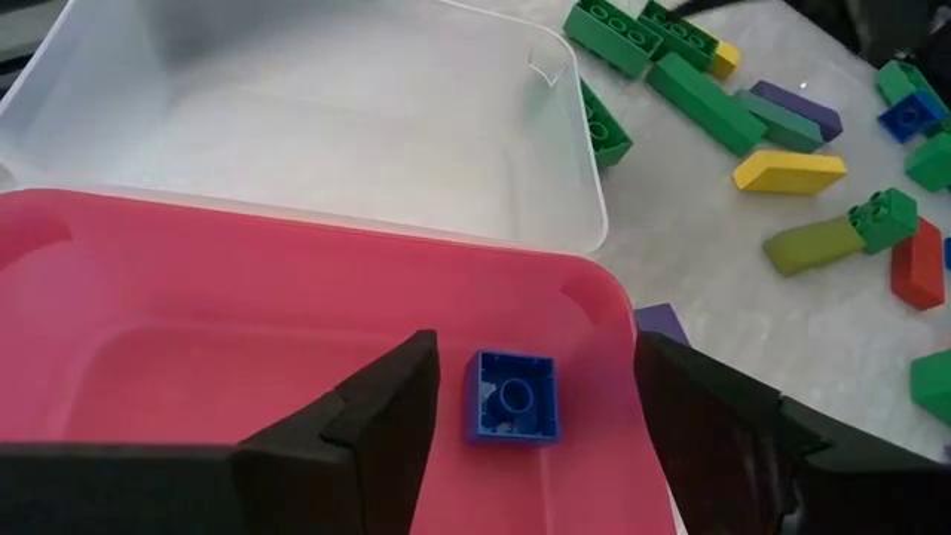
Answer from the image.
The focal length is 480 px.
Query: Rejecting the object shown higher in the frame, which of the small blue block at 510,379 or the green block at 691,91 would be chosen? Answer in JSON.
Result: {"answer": "the small blue block"}
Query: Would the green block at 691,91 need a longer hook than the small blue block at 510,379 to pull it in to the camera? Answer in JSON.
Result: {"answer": "yes"}
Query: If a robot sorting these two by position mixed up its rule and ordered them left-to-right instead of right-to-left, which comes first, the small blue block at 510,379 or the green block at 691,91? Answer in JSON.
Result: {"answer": "the small blue block"}
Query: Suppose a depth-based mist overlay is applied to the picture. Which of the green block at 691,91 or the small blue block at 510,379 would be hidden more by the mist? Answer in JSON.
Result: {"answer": "the green block"}
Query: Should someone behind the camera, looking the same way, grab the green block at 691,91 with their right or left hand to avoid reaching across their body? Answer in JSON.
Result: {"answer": "right"}
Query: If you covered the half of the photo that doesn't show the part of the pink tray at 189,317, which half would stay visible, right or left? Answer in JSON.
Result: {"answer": "left"}
